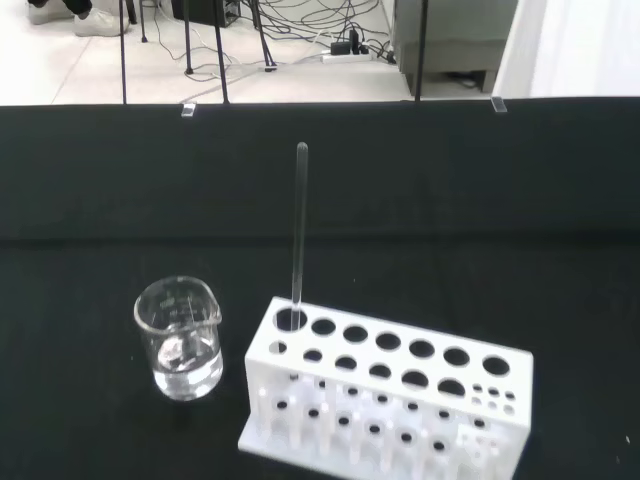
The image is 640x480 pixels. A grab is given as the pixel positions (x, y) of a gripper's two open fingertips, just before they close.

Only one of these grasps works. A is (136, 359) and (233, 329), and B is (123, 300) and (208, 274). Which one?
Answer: A

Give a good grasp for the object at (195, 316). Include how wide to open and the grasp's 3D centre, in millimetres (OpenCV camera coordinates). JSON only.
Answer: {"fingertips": [[127, 337], [228, 311]], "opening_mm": 90, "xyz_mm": [-130, 75, 552]}

